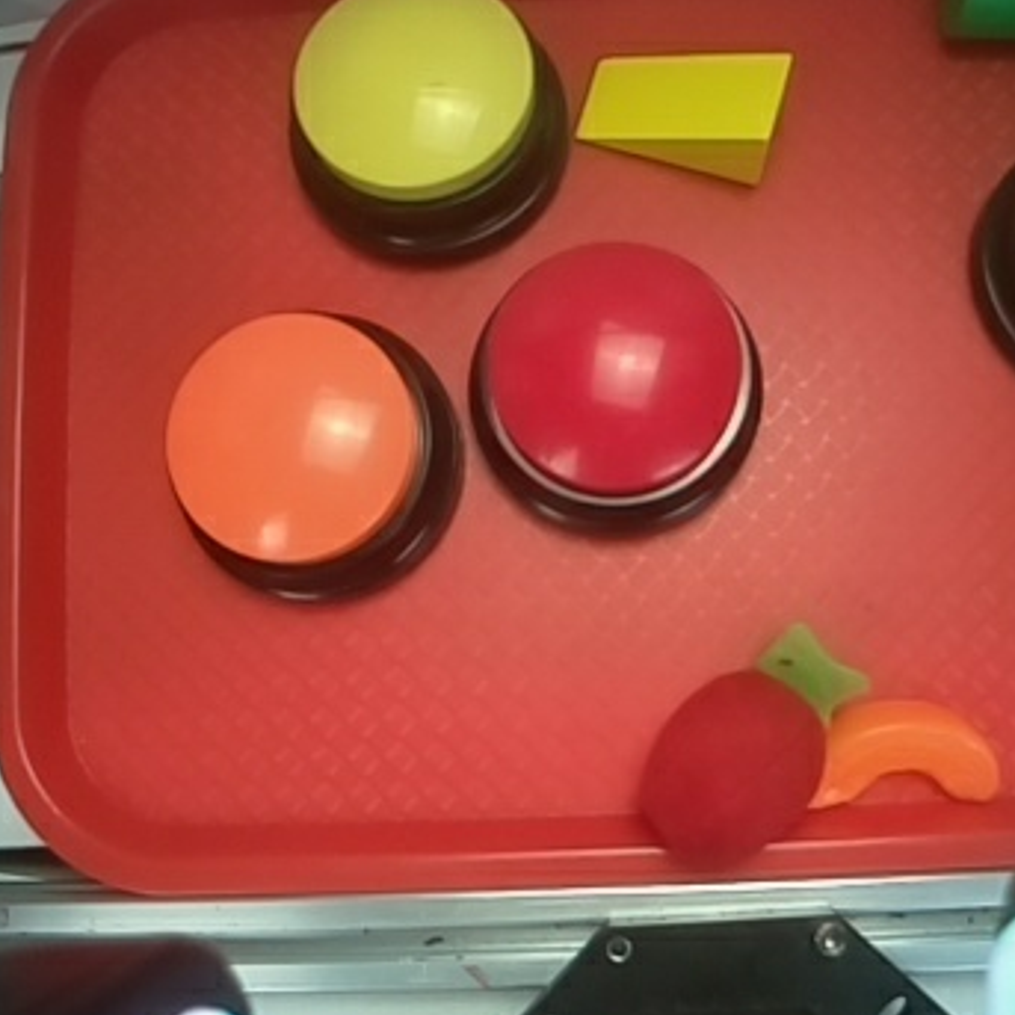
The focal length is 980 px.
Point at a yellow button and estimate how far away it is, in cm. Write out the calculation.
Pixel: (415, 63)
Edges: (294, 87), (534, 87)
Apparent size = 534 - 294 = 240 px
Physical size ≈ 7.0 cm
Distance = focal length · physical size / apparent size = 980 · 7.0 / 240 = 28.6 cm
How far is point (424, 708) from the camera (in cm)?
29.4
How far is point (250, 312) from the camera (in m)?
0.30
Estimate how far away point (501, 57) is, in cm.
27.2
